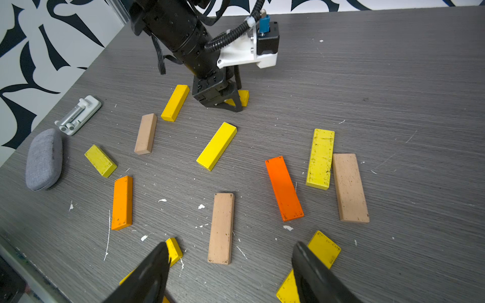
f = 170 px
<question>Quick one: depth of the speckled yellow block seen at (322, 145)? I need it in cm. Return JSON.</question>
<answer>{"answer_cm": 26.0}</answer>
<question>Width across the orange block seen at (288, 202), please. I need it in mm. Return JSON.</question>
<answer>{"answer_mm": 29}</answer>
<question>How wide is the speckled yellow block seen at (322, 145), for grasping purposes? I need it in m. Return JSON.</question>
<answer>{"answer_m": 0.030}</answer>
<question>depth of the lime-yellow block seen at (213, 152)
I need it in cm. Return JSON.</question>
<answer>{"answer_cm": 30.2}</answer>
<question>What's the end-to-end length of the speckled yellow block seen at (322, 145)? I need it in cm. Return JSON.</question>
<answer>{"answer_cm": 8.9}</answer>
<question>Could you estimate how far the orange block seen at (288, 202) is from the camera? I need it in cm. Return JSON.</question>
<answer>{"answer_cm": 23.7}</answer>
